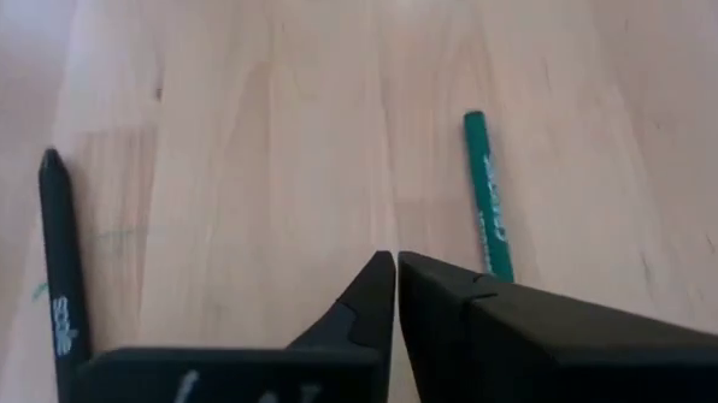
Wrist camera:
End effector frame, image vertical: up or down toward the short green pencil? Answer in a sentence.
Camera frame says up.
how far forward along the tool axis is the short green pencil relative to the finger tips
Tell me briefly.
6.0 cm in the pointing direction.
Which way is the short green pencil, left or right of the gripper jaws? Tell me briefly.
Easy: right.
Is the black pen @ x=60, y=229 still farther away than 6 cm along the line the tool tip is pointing? (yes/no)
No.
